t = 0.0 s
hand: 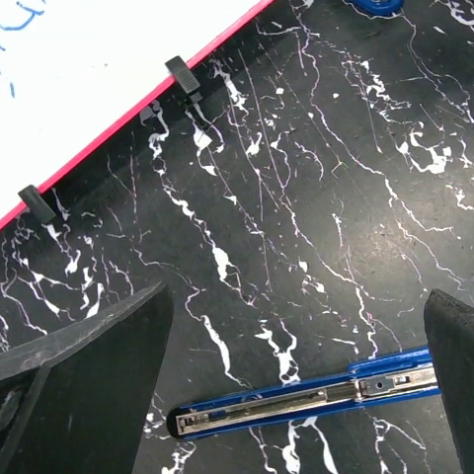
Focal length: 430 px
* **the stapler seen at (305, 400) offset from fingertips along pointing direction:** 1.0 inches.
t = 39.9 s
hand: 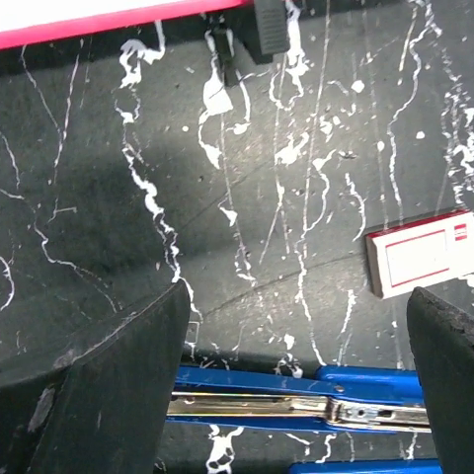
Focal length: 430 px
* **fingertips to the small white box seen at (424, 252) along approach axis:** 3.1 inches.
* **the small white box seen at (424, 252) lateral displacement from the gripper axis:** Right by 3.0 inches.
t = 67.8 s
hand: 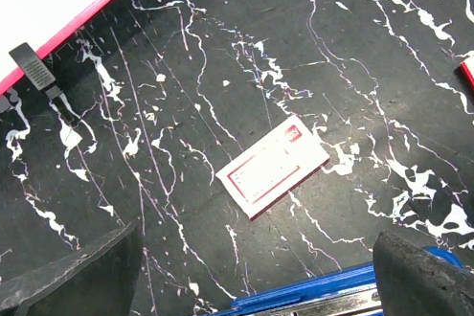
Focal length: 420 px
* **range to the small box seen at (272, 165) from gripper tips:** 5.2 inches.
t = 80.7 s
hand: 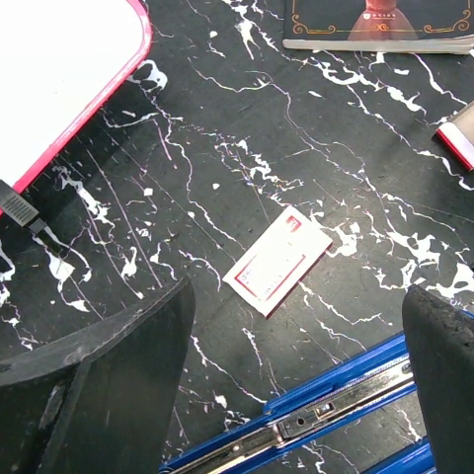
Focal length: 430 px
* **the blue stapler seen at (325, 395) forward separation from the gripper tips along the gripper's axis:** 0.4 inches.
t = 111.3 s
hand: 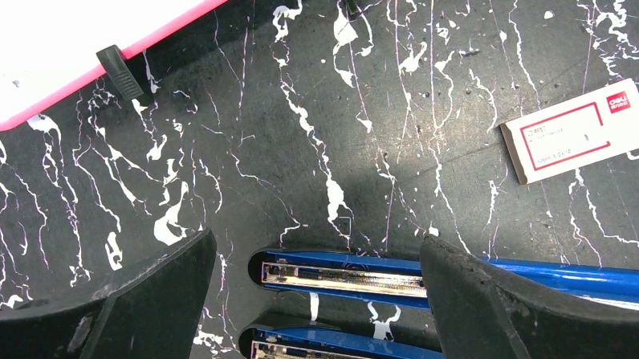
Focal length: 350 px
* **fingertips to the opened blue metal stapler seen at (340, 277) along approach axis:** 0.6 inches.
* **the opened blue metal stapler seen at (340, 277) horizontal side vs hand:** Right.
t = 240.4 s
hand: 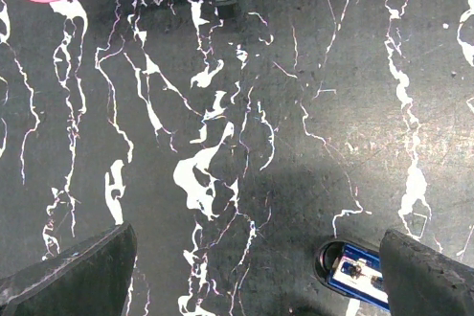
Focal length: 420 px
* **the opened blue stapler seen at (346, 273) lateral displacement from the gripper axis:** Right by 1.8 inches.
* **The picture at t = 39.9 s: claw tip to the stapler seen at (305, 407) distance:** 4.5 inches.
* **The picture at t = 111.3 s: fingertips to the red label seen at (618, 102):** 7.4 inches.
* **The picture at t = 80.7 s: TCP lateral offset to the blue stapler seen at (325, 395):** Right by 0.7 inches.
